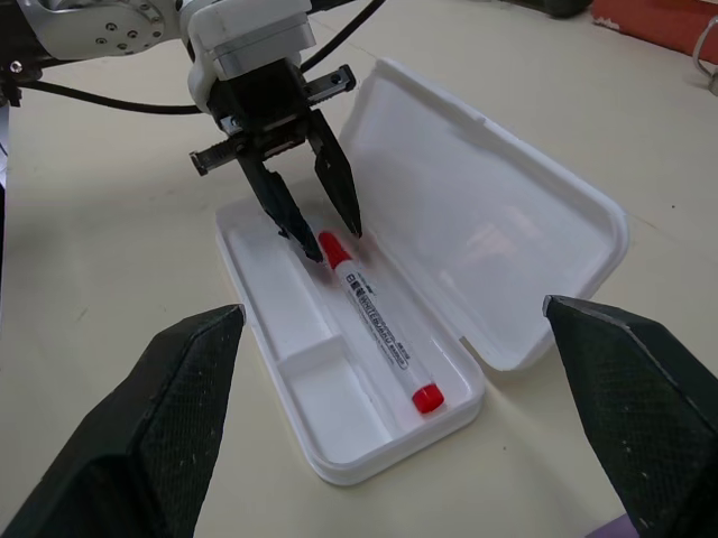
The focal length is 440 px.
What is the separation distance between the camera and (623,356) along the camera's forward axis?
74 millimetres

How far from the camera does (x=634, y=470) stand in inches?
2.79

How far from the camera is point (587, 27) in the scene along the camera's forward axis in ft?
1.698

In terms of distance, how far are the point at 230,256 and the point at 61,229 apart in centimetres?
13.7

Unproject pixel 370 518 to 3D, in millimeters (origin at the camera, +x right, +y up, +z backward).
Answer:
(6, -99, -173)

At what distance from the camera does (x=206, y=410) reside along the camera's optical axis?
7.8 centimetres

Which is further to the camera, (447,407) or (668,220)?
(668,220)

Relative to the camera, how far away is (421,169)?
24.5 cm

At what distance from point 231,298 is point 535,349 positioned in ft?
0.535

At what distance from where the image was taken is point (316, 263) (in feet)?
0.879

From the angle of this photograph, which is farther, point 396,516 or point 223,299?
point 223,299

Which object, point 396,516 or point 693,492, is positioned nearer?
point 693,492

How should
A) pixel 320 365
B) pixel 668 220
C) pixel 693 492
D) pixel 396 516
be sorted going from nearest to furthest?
pixel 693 492 < pixel 396 516 < pixel 320 365 < pixel 668 220

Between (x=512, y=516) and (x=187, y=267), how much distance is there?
0.217m

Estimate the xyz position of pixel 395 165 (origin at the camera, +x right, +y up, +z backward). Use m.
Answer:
(0.024, 0.062, -0.262)

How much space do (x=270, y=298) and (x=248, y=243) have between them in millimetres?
49

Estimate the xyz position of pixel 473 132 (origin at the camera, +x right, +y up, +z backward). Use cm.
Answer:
(5.8, 6.7, -21.5)

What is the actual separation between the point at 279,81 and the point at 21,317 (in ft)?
0.664

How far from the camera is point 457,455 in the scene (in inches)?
7.45

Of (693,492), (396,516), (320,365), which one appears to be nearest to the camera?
(693,492)

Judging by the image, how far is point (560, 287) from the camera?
181 millimetres

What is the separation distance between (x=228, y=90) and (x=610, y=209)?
0.188 metres

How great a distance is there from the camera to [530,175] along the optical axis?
0.191m
